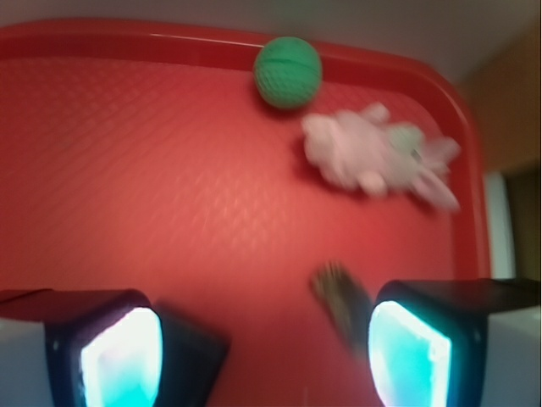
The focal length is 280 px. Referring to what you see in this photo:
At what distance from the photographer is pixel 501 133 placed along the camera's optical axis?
171 mm

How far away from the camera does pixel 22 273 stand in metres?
0.145

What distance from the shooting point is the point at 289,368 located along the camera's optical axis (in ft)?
0.515

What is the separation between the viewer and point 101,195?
158mm

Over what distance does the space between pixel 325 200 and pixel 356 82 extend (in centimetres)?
8.7

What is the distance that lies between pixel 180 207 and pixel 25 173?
0.307 feet

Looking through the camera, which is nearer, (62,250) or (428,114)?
(62,250)

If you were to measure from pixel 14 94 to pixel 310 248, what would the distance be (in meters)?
0.209

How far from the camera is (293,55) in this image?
159 mm

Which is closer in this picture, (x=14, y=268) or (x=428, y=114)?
(x=14, y=268)

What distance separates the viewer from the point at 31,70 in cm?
16.5

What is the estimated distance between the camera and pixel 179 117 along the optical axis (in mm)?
172

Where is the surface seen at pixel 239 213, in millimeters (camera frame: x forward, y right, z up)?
(167, -11, -3)

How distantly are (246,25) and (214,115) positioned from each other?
0.200ft

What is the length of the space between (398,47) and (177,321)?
0.215 meters

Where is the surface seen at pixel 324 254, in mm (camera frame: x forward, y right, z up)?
(170, 41, -29)

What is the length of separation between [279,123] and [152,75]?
87 millimetres

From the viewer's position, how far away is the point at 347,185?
16.7 cm

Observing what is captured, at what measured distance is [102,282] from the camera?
15.1cm

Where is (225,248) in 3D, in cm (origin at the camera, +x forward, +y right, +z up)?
(16.3, -1.9, -2.3)
